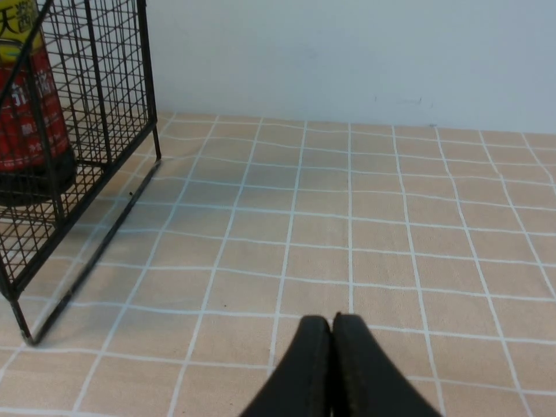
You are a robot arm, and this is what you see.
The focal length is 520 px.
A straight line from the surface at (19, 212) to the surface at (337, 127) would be 13.7 inches long.
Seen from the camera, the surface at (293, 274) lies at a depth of 15.6 inches.
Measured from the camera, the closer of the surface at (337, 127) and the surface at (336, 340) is the surface at (336, 340).
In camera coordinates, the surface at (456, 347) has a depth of 13.3 inches.
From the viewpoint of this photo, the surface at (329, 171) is 20.7 inches away.
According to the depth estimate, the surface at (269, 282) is 15.3 inches from the camera.
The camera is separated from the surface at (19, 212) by 15.1 inches.
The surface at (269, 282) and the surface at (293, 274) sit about 0.8 inches from each other.
